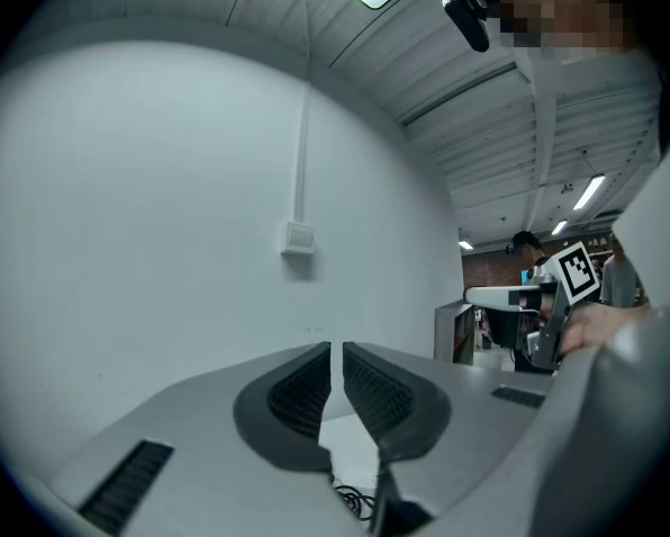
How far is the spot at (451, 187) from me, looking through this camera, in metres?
2.024 m.

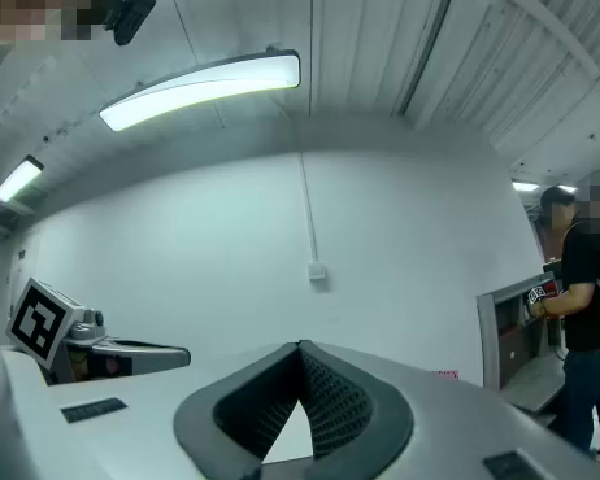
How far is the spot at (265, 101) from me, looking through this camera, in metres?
1.269 m.

